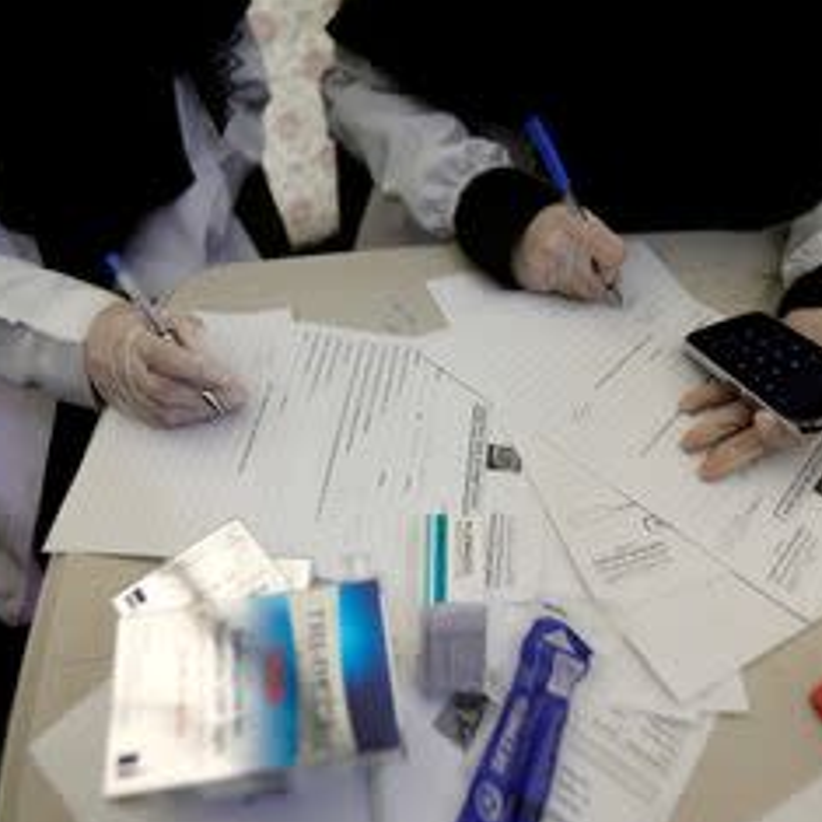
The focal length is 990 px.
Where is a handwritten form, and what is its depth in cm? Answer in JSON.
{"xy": [306, 463], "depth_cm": 59.5}
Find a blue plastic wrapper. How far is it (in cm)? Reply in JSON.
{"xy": [508, 792], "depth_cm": 47.4}
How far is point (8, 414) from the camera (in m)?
0.779
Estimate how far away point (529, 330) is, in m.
0.687
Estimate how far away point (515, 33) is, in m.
0.771
